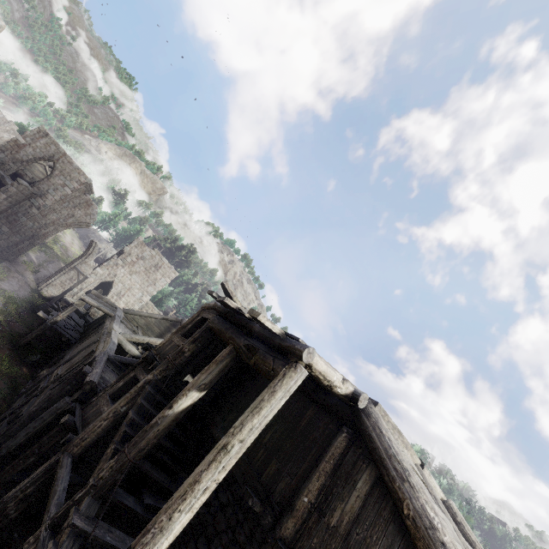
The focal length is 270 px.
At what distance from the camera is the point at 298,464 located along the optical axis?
19.5ft

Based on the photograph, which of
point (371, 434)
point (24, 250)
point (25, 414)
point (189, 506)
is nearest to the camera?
point (189, 506)

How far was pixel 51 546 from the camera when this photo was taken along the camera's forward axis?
4.60 metres

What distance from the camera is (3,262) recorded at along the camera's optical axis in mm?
24859

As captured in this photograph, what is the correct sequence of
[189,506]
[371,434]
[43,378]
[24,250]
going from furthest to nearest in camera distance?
1. [24,250]
2. [43,378]
3. [371,434]
4. [189,506]

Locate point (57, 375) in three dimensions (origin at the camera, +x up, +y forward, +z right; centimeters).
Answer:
(-506, 1377, -1087)

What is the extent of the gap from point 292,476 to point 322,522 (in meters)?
1.07

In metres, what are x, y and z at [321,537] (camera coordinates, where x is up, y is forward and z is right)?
(-4.53, 4.73, 0.81)

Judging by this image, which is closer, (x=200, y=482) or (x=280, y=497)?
(x=200, y=482)

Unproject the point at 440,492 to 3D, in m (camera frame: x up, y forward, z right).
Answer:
(-6.05, 7.61, 4.60)

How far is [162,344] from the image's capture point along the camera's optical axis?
10.3m

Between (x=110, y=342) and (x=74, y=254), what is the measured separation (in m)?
42.9

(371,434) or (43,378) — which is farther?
(43,378)

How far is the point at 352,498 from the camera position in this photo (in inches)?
193

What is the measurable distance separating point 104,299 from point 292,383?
23765 millimetres

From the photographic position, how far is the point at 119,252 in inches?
1291

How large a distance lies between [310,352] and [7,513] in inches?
328

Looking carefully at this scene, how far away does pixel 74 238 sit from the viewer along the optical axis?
60.6 meters

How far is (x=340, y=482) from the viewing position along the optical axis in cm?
523

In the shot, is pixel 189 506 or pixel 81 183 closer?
pixel 189 506

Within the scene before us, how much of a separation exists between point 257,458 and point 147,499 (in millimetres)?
2615

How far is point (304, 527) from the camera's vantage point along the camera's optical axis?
16.3 feet

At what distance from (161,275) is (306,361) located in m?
31.1
